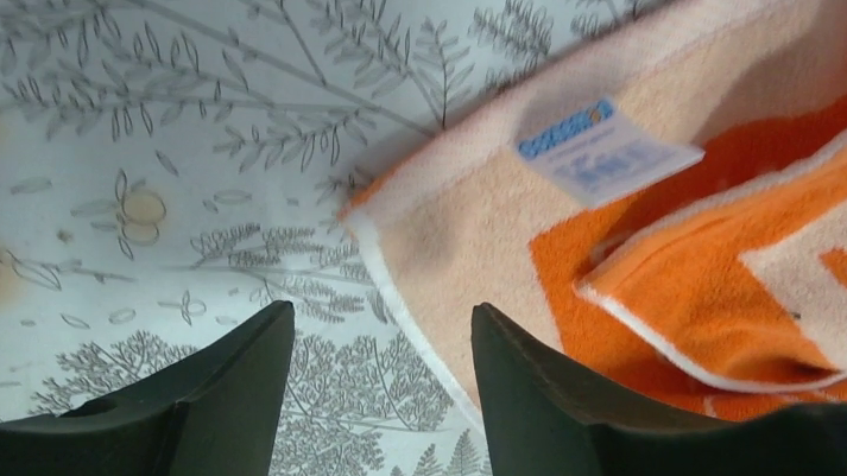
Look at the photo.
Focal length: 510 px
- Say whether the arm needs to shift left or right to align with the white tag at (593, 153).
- For the white tag at (593, 153), it's right.
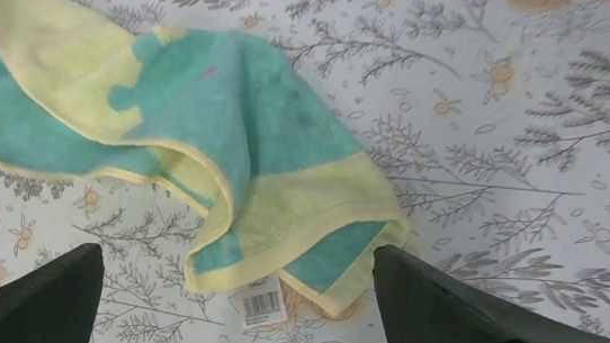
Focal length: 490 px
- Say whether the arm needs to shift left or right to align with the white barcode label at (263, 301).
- For the white barcode label at (263, 301), it's right.
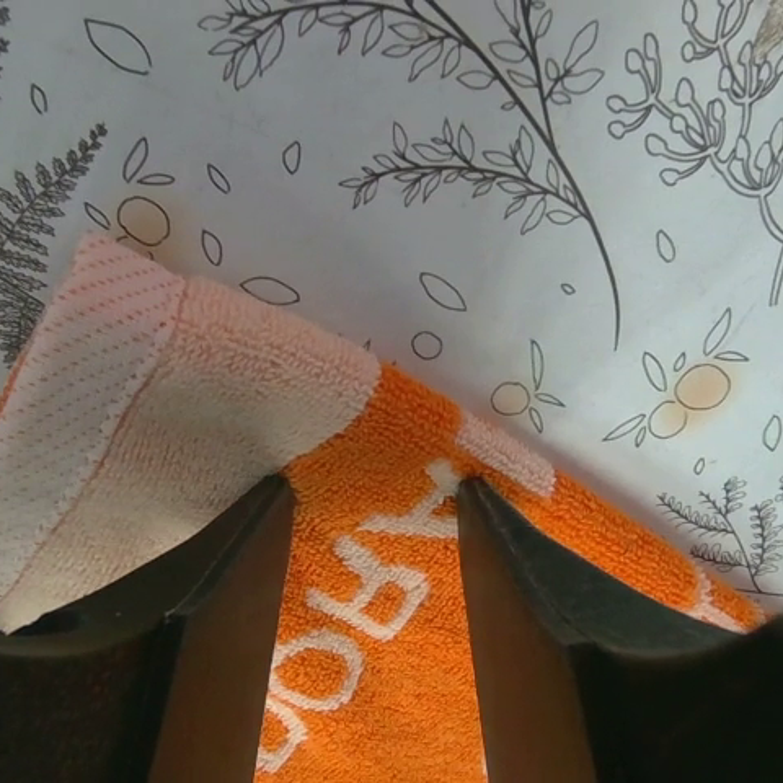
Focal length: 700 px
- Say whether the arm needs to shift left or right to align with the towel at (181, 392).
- For the towel at (181, 392), it's left.
